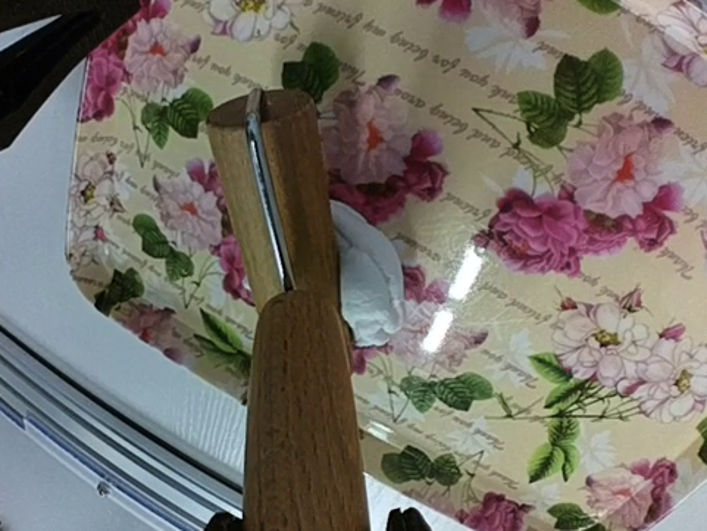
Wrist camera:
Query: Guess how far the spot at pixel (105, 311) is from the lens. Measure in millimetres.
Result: 219 millimetres.
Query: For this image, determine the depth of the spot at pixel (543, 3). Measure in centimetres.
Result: 11.7 centimetres.
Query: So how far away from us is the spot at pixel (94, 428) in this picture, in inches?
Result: 11.1 inches.
